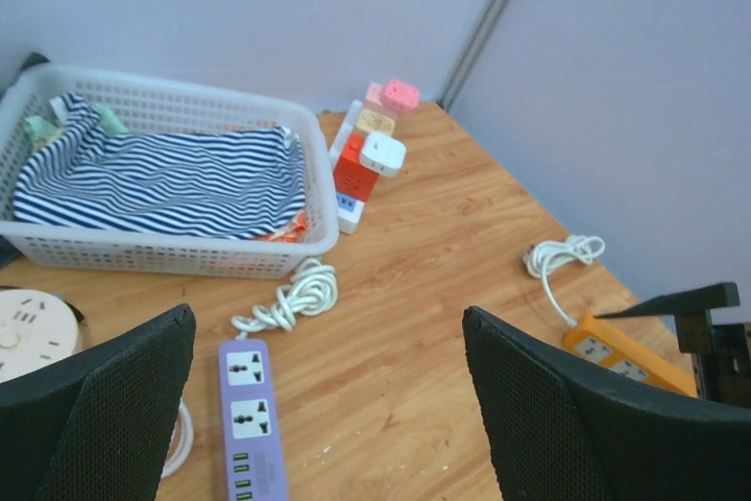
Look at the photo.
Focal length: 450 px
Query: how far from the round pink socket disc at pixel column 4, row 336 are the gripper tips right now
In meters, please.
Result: 0.344 meters.
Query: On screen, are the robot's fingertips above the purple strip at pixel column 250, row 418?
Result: Yes.
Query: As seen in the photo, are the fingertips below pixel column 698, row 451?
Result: No.
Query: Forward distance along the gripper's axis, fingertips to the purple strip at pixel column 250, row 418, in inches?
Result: Close to 2.6 inches.
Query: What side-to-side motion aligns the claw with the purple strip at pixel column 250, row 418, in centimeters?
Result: 7.1 centimeters to the left to line up with the purple strip at pixel column 250, row 418.
